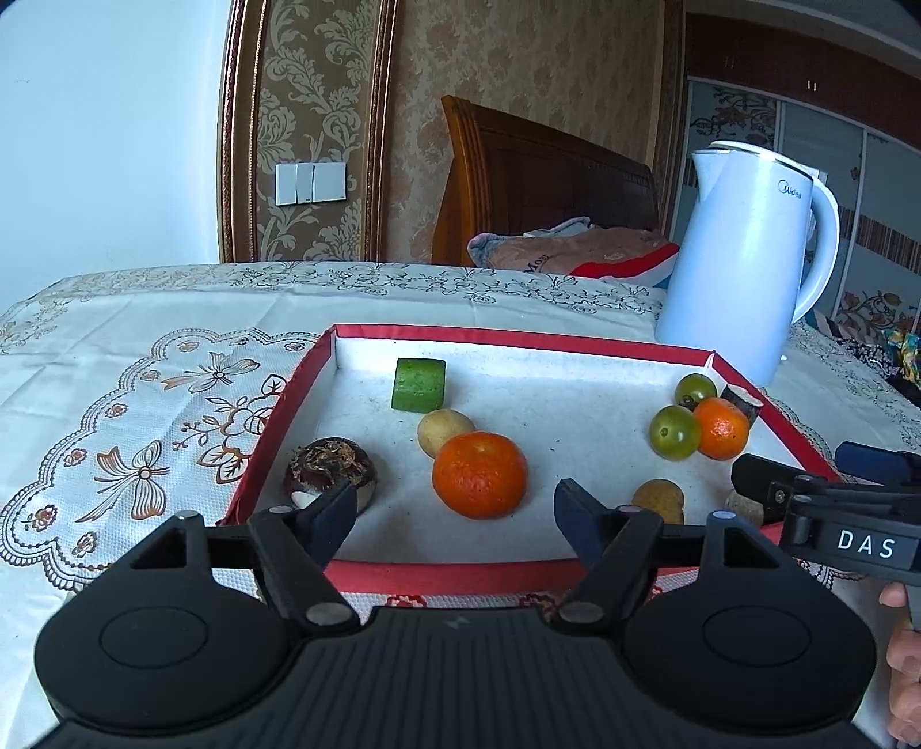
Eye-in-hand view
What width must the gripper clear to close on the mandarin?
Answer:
Around 4.3cm.
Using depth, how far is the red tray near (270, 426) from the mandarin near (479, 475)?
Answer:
Around 9.9cm.
